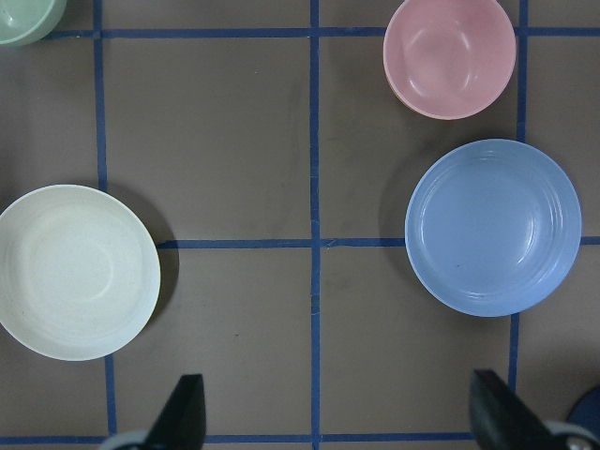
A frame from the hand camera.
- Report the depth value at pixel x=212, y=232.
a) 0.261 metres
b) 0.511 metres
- b
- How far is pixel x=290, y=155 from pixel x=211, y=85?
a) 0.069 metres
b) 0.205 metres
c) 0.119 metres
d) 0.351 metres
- c
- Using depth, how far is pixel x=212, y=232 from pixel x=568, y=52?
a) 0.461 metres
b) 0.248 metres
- a
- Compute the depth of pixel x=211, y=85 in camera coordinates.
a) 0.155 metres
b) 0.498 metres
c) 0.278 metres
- b
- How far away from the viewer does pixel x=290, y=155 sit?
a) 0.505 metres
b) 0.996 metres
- a
